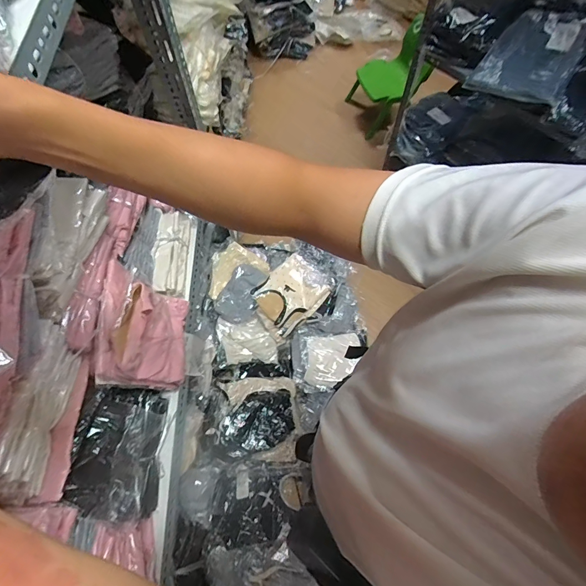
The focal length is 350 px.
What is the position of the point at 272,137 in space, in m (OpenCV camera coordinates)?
(-0.114, -0.850, 1.929)

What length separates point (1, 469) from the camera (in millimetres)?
435

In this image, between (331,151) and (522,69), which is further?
(331,151)

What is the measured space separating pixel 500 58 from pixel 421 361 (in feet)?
3.557

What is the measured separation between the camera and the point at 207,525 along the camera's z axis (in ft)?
3.439

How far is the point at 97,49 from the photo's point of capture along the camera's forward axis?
2.028 feet

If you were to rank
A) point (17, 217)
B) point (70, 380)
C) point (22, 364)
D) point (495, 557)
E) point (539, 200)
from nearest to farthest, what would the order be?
point (495, 557) < point (539, 200) < point (17, 217) < point (22, 364) < point (70, 380)

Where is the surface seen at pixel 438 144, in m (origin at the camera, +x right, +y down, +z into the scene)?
(0.547, -0.559, 1.326)

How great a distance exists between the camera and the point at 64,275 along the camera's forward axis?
539 millimetres

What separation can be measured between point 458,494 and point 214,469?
102.4cm

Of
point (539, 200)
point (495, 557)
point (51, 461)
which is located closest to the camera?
point (495, 557)

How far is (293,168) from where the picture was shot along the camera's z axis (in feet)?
1.096

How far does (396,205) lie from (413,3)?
8.406 ft

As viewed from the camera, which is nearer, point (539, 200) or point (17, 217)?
point (539, 200)

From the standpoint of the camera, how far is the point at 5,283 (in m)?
0.410

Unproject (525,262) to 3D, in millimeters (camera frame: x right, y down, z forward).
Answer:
(146, -19, 221)

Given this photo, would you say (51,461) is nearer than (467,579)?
No

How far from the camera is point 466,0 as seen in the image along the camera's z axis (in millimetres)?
943

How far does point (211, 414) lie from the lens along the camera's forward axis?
44.81 inches

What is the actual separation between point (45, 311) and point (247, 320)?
0.840 meters

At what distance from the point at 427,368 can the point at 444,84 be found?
5.694ft

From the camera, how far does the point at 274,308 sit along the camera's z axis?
1.316 m

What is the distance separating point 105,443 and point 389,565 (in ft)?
1.752
